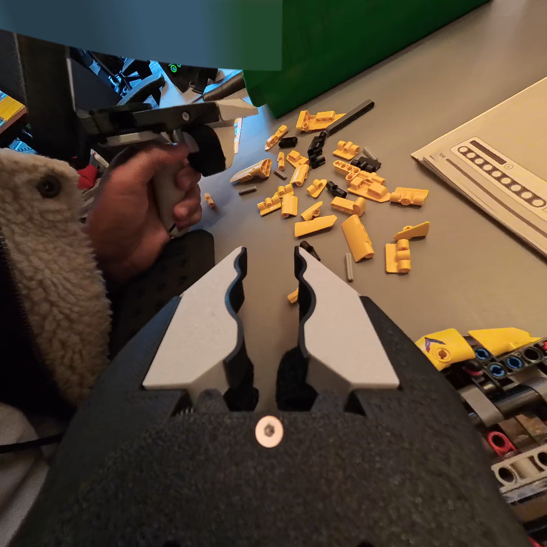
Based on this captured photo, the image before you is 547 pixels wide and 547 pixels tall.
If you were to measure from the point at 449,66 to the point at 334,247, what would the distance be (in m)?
0.23

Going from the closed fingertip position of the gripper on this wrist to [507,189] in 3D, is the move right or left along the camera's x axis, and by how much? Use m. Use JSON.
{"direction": "right", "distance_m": 0.160}

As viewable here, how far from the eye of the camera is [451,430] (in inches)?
2.09

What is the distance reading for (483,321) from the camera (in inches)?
5.26

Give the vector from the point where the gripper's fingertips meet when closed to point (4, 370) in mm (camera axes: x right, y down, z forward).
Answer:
(-180, 80, 1)

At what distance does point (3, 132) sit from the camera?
2.28m

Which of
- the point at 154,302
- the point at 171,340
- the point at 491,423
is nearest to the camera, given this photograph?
the point at 171,340

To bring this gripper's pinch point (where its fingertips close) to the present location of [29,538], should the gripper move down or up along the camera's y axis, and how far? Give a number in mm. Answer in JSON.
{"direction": "down", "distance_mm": 61}

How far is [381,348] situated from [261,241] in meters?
0.17

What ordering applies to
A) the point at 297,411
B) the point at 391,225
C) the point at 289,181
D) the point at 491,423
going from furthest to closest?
1. the point at 289,181
2. the point at 391,225
3. the point at 297,411
4. the point at 491,423

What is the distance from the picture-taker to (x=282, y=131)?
290mm

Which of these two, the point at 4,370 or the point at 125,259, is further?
the point at 125,259

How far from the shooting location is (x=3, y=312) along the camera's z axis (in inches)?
5.80

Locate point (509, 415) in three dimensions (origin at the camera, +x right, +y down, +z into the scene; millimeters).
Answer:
(98, 59, 95)

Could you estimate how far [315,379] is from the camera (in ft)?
0.23

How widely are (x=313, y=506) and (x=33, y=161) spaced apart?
0.20 m

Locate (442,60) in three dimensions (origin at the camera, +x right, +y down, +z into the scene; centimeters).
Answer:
(17.7, -22.3, 24.0)

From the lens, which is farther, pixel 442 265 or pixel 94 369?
pixel 94 369

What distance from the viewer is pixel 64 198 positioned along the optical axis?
15.5 cm

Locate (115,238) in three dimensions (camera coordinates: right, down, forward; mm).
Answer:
(-146, -32, 212)

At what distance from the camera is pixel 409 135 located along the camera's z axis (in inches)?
8.47

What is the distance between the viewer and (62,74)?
0.15 metres

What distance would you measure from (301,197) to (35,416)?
29.2 cm

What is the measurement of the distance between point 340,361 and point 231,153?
0.751 ft

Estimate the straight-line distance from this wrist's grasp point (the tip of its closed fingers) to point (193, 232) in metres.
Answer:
0.14

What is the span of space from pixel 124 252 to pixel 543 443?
0.999 feet

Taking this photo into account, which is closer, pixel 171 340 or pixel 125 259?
pixel 171 340
